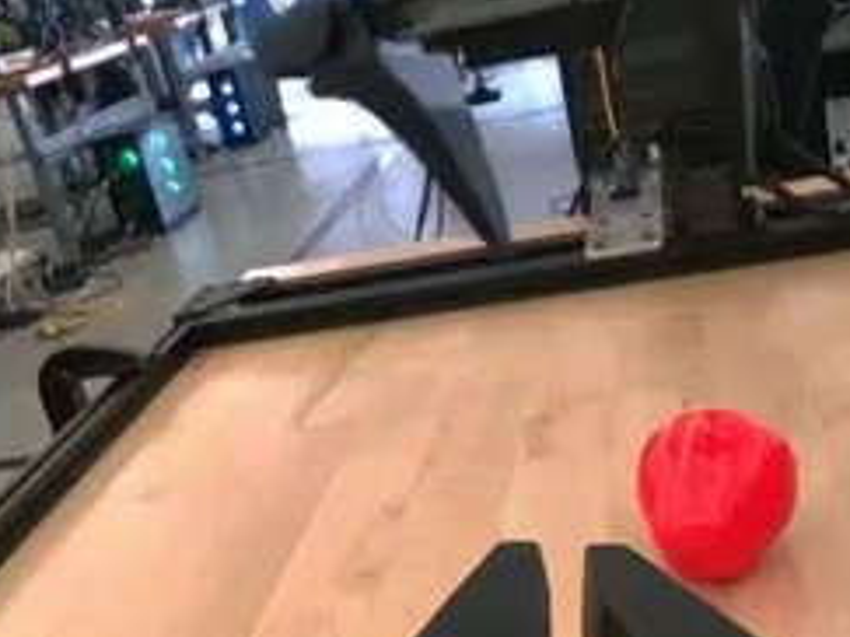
Question: Before I do anything, I need to know how wide the red fruit is. Report lengths in inches. Return JSON.
Answer: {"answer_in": 2.2}

Question: please estimate depth for the red fruit
Report lengths in inches. Return JSON.
Answer: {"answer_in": 16.2}

